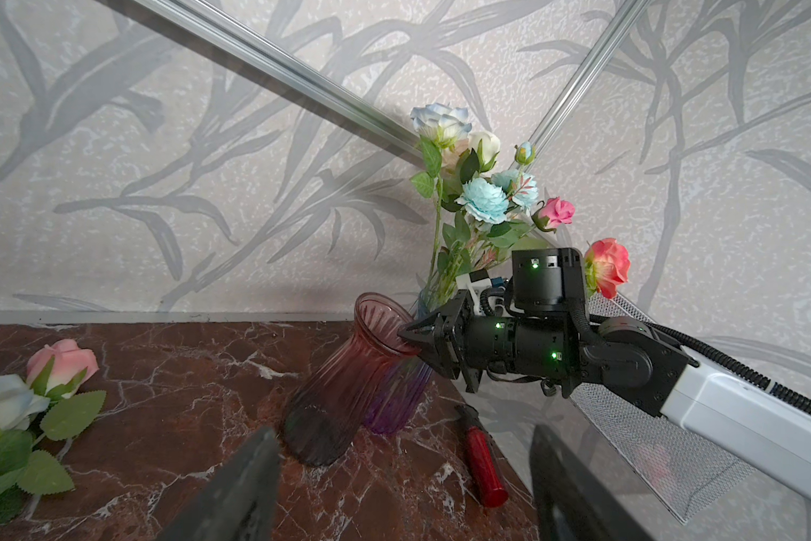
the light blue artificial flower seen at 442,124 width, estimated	2.9 inches
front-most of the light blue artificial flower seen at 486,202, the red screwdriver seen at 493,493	the light blue artificial flower
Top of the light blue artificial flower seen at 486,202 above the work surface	15.8 inches
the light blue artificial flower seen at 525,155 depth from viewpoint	20.1 inches
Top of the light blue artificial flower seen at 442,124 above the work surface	17.8 inches
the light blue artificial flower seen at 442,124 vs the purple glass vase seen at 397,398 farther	the purple glass vase
